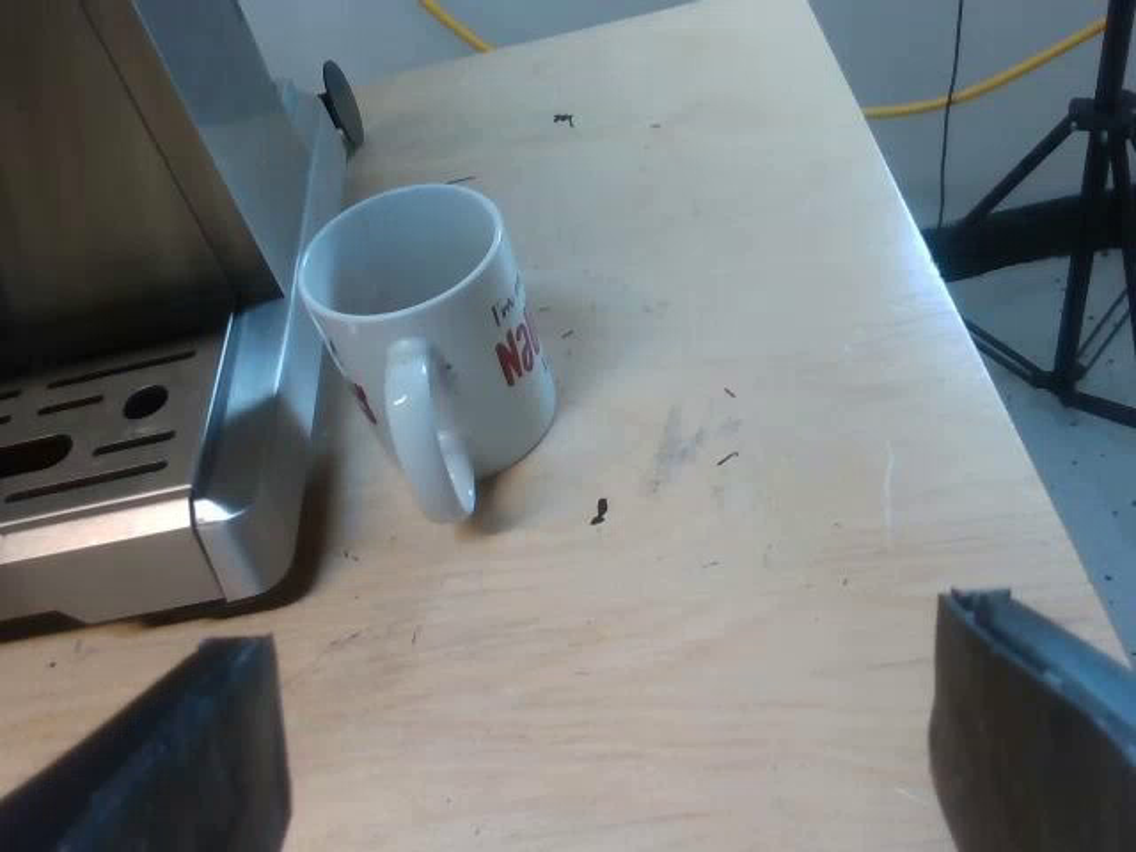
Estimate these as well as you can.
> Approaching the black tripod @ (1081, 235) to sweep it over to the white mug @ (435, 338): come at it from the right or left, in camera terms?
right
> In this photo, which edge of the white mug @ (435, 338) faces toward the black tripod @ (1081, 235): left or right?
right
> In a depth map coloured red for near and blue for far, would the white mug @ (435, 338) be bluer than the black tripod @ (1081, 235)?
no
